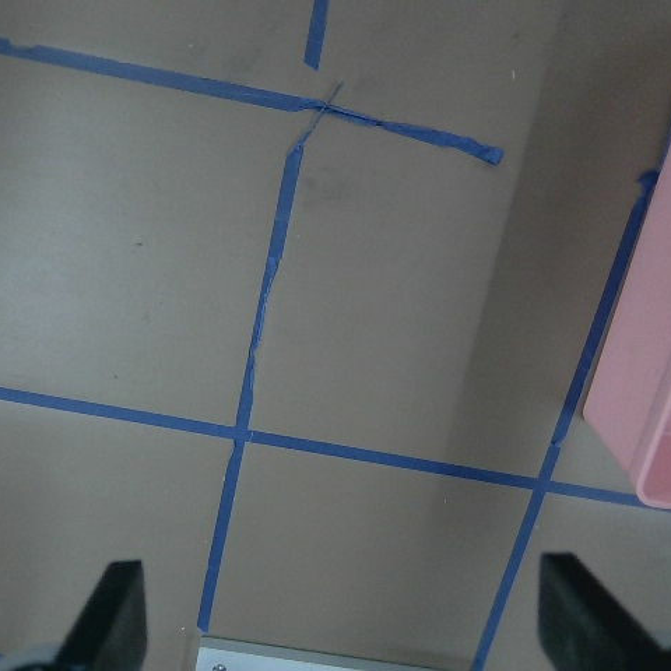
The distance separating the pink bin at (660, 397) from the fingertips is 30.3 cm.
